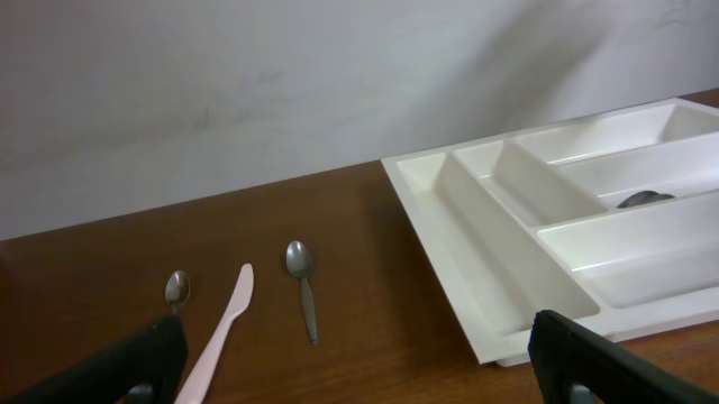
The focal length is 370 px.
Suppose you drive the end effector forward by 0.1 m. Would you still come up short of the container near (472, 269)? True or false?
True.
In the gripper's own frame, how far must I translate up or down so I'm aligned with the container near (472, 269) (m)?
0.149 m down.
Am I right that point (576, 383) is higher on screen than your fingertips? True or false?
False.
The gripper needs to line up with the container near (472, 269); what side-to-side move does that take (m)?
0.112 m to the right.
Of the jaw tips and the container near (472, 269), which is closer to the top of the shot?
The container near (472, 269).
